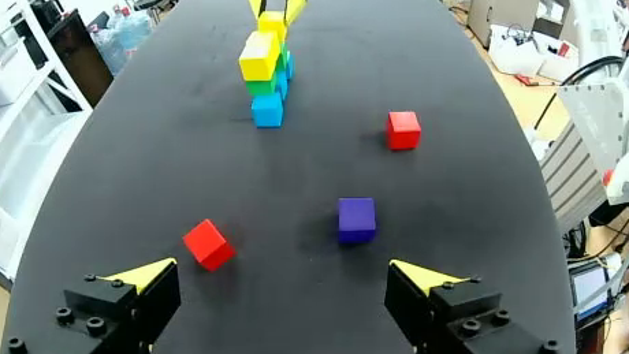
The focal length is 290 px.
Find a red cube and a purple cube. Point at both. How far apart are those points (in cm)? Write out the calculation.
Red cube: at (211, 249), depth: about 23.2 cm
Purple cube: at (357, 222), depth: about 22.9 cm
Difference in the image plane: about 12.5 cm
Depth difference = 23.2 - 22.9 = 0.3 cm
Distance = sqrt(difference in the image plane^2 + depth difference^2) = sqrt(12.5^2 + 0.3^2) = 12.5 cm
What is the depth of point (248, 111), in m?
0.371
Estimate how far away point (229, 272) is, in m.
0.246
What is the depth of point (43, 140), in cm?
140.7
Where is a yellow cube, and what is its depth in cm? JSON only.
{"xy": [257, 60], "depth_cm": 28.9}
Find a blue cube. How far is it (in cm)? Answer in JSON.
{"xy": [265, 105], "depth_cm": 32.5}
